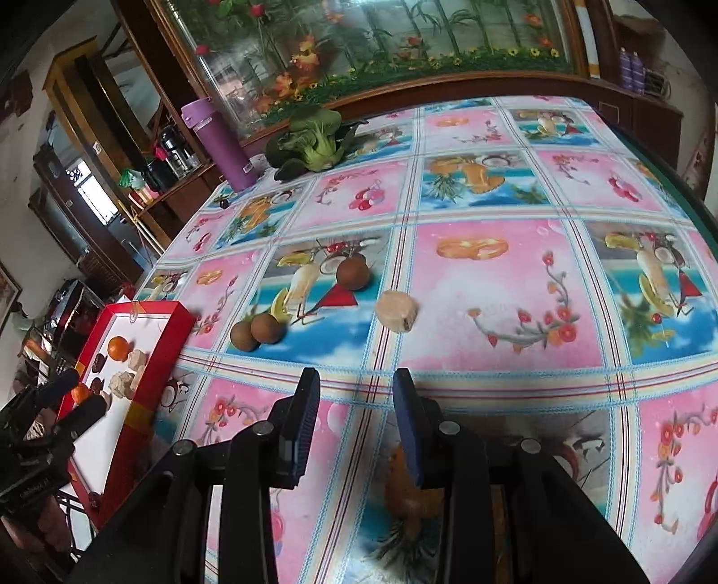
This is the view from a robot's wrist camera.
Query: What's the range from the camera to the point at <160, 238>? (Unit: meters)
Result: That's 1.769 m.
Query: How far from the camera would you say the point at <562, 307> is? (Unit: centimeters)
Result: About 13.4 cm from the camera.
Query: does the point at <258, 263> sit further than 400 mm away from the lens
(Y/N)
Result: N
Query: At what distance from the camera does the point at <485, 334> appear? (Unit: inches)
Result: Somewhere near 5.7 in.
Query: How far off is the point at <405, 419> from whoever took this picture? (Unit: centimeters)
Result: I'd say 8.9 cm.
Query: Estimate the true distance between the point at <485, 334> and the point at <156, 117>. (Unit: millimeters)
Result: The distance is about 2291 mm.
